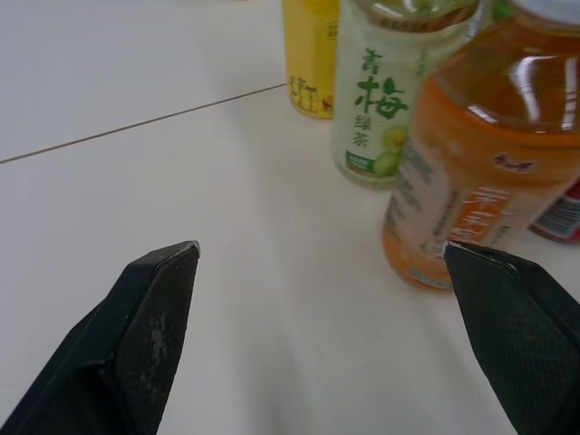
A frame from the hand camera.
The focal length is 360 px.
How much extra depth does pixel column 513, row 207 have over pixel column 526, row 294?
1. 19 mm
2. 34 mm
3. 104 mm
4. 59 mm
4

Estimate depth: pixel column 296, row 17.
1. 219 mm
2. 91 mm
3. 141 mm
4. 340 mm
1

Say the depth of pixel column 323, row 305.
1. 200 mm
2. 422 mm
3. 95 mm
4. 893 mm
1

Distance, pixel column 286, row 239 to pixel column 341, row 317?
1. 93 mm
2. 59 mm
2

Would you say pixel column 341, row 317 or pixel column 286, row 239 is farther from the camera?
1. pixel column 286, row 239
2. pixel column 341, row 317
1

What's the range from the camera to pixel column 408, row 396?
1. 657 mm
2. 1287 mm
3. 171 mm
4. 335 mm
3

